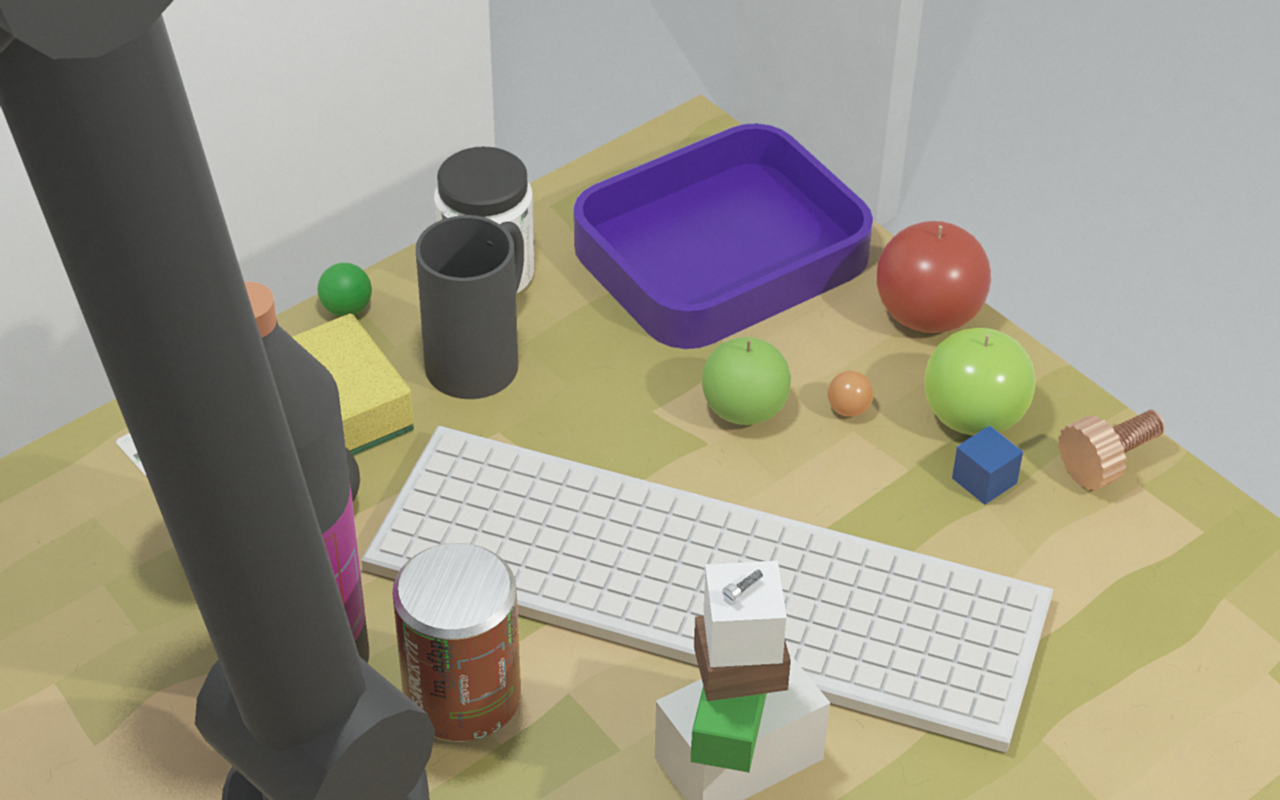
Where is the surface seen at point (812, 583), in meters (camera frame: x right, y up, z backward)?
(0.112, -0.119, -1.479)

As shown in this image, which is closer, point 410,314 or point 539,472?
point 539,472

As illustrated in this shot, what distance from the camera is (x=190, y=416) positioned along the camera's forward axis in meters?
1.022

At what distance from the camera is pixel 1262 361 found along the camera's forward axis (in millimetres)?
2927

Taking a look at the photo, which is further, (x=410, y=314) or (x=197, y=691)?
(x=410, y=314)

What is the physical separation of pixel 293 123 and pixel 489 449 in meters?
0.572

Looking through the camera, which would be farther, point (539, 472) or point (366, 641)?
point (539, 472)

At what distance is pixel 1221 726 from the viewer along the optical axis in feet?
4.670

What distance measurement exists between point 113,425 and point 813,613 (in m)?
0.511

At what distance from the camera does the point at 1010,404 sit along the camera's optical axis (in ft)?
5.098

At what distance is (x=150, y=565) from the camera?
4.938 ft

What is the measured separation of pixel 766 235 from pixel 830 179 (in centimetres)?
6.4

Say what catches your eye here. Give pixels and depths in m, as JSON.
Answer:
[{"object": "tray", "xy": [721, 235], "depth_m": 1.737}, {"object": "keyboard", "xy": [656, 554], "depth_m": 1.495}]

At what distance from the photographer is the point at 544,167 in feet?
10.439

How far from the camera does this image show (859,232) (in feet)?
5.537

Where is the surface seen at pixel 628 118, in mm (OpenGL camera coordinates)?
(-16, 403, -3260)

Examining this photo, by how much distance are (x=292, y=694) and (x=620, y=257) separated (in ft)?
1.827

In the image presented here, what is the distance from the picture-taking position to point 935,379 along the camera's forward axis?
1.565m
